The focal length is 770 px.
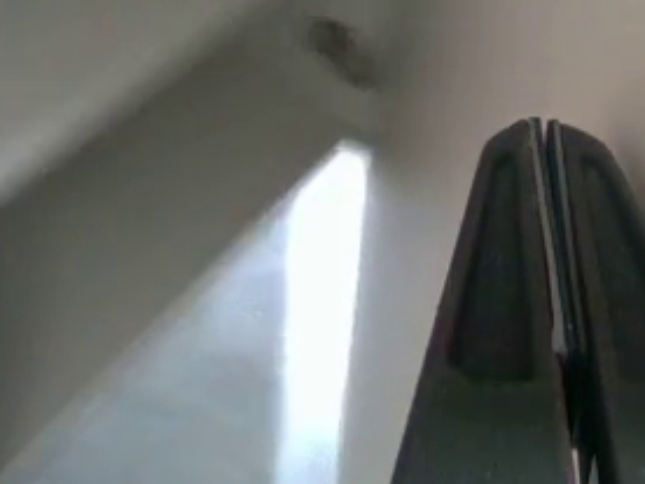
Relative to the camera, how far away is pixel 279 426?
0.68m

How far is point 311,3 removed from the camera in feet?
2.00

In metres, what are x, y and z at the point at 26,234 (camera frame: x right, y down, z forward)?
(-0.201, -0.007, 0.590)

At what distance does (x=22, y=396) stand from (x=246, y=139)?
0.805 feet

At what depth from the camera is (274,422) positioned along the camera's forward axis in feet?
2.22

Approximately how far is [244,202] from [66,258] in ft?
0.43

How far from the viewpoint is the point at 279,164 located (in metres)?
0.65

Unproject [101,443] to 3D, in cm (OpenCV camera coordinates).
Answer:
(-16.3, 15.3, 64.6)

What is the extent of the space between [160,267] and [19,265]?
9.0 cm

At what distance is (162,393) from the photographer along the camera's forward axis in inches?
26.28

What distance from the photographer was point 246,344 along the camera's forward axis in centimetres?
69.4

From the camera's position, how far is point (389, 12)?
1.819 ft

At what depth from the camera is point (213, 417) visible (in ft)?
2.18

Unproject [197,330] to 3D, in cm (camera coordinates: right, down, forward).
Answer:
(-10.1, 7.4, 69.5)

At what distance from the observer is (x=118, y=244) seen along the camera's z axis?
0.60 m
